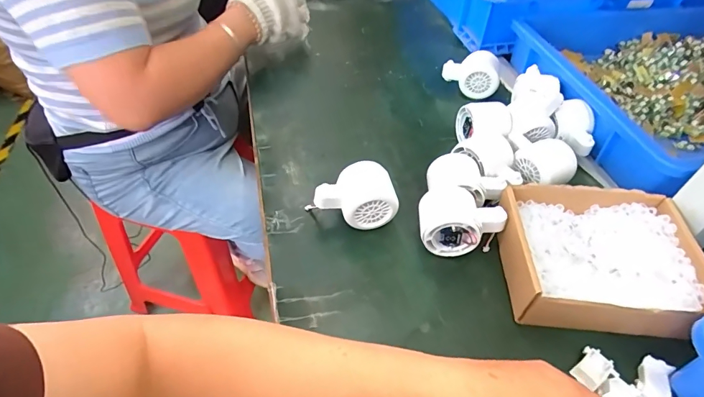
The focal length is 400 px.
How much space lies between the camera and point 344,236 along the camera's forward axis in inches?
17.19

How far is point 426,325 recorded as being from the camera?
36.3 cm

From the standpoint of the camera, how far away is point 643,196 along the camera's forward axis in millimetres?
413

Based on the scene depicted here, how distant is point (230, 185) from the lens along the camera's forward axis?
2.239ft

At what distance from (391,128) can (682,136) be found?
408 millimetres

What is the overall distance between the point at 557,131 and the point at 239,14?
46.6 centimetres

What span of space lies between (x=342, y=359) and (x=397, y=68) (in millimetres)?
525

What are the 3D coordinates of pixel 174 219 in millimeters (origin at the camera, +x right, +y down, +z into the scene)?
(-315, 38, 712)

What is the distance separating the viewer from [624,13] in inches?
28.08

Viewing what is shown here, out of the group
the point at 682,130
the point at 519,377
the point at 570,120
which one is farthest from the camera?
the point at 682,130

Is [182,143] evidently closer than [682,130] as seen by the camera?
No

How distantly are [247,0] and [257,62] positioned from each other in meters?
0.130

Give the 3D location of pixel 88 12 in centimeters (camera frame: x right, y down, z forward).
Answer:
(-29.4, -20.7, 44.9)

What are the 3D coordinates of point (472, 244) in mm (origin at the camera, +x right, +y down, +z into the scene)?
(119, 45, 397)

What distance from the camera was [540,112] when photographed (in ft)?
1.642

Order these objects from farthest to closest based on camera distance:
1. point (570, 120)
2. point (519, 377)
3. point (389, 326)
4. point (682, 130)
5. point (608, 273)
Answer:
point (682, 130)
point (570, 120)
point (608, 273)
point (389, 326)
point (519, 377)

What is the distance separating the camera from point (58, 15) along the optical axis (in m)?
0.442

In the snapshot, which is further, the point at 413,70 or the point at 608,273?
the point at 413,70

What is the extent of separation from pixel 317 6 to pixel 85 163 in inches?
20.43

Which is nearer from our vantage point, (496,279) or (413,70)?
(496,279)

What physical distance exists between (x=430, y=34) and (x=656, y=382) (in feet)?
2.181

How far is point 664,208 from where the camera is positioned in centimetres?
41.0

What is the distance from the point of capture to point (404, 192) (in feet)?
1.627
